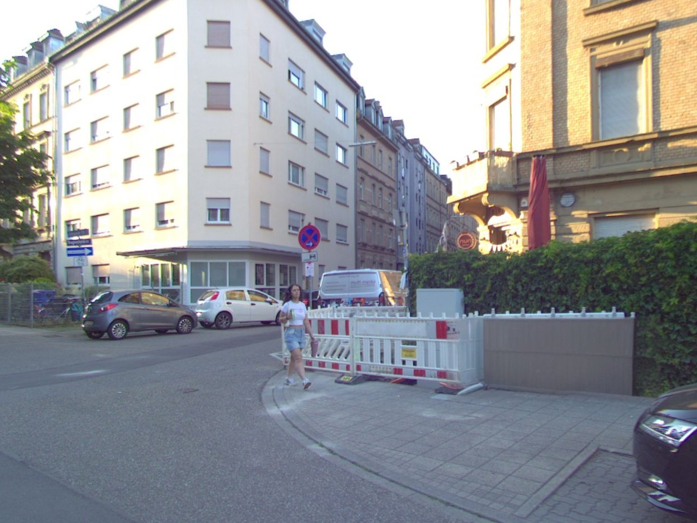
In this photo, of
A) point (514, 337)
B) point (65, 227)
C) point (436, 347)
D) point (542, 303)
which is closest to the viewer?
point (514, 337)

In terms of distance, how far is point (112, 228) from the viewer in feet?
104

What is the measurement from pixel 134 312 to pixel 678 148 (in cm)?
1555

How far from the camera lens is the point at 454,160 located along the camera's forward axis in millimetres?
17139

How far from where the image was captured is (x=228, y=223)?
27.1 m

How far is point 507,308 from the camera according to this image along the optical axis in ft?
27.9

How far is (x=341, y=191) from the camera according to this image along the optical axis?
39.7 m

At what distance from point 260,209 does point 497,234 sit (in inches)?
566

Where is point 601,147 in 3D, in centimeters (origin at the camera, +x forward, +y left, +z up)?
(1433, -665, 292)

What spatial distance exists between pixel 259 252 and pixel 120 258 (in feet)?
26.6

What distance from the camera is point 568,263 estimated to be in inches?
313

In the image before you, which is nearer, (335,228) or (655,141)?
(655,141)

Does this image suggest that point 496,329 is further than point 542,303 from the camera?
No

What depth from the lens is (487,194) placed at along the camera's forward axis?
15645mm

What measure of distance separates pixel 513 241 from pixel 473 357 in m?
8.12

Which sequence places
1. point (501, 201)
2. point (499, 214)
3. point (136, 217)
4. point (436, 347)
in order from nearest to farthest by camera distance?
1. point (436, 347)
2. point (501, 201)
3. point (499, 214)
4. point (136, 217)

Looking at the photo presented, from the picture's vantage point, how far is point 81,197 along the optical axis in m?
34.3

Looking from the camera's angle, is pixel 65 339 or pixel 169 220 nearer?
pixel 65 339

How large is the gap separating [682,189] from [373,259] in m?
33.5

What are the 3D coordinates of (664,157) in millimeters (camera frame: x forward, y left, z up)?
(13385, -7778, 2481)

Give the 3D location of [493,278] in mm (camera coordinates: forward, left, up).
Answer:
(8678, -2316, -267)

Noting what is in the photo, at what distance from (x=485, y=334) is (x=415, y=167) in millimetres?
55509

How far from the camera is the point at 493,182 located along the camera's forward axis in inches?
613
